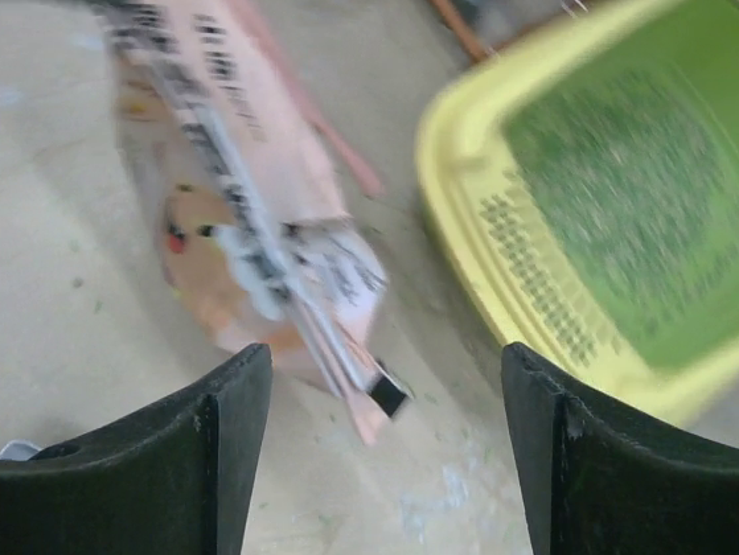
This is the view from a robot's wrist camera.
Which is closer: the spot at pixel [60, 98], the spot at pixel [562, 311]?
spot at pixel [562, 311]
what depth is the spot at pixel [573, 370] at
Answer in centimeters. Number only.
32.1
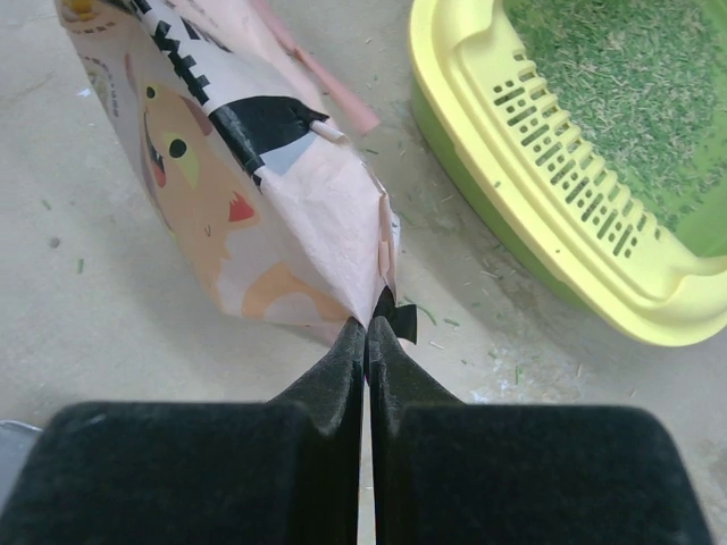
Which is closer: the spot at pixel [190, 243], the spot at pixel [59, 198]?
spot at pixel [190, 243]
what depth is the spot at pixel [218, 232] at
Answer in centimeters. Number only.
18.3
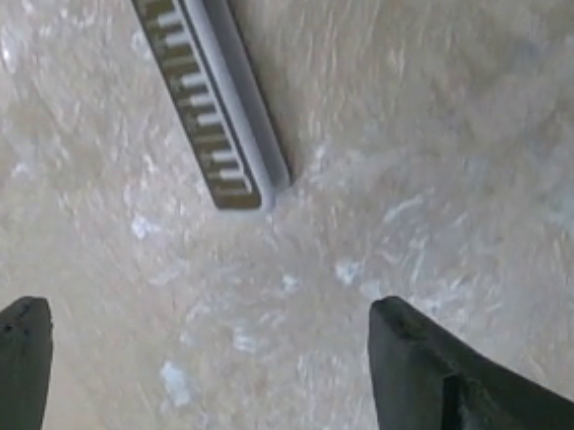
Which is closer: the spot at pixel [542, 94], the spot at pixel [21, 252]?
spot at pixel [542, 94]
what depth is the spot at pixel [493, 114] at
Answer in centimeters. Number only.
16.7
